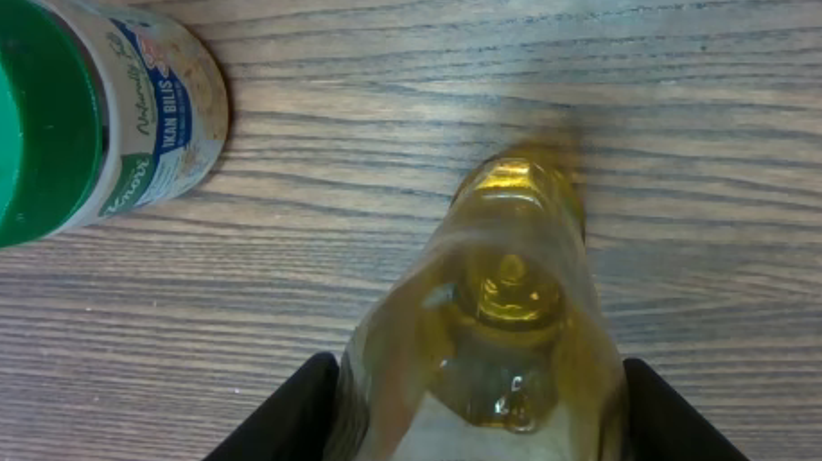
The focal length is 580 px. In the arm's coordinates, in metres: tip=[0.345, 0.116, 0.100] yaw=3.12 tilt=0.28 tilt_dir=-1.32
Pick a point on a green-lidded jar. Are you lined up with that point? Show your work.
Green-lidded jar: pixel (79, 106)
Where the gripper would land: (520, 226)
Gap right in the picture ≈ -0.102 m
Gap up in the picture ≈ 0.042 m
Picture right, in the arm's axes = (cos(yaw), sin(yaw)) = (cos(3.12), sin(3.12)) = (-1.000, 0.022)
Picture up, in the arm's axes = (-sin(yaw), cos(yaw)) = (-0.022, -1.000)
Move = gap right × picture right + gap up × picture up = -0.102 × (-1.000, 0.022) + 0.042 × (-0.022, -1.000) = (0.101, -0.044) m
Goal = tip + move = (0.345, 0.116) + (0.101, -0.044) = (0.446, 0.072) m
Distance to move = √(0.101² + (-0.044)²) = 0.110 m
Lined up (within 0.02 m)? 0.110 ≥ 0.02, so no
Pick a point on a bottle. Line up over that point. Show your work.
Bottle: pixel (483, 400)
Where the gripper would land: (520, 226)
Gap right in the picture ≈ 0.001 m
Gap up in the picture ≈ 0.008 m (as if seen from straight overhead; perspective puts the point's pixel below the landing spot)
Picture right, in the arm's axes = (cos(yaw), sin(yaw)) = (cos(3.12), sin(3.12)) = (-1.000, 0.022)
Picture up, in the arm's axes = (-sin(yaw), cos(yaw)) = (-0.022, -1.000)
Move = gap right × picture right + gap up × picture up = 0.001 × (-1.000, 0.022) + 0.008 × (-0.022, -1.000) = (-0.001, -0.008) m
Goal = tip + move = (0.345, 0.116) + (-0.001, -0.008) = (0.344, 0.108) m
Distance to move = √((-0.001)² + (-0.008)²) = 0.008 m
Lined up before moving (within 0.02 m)? 0.008 < 0.02, so yes
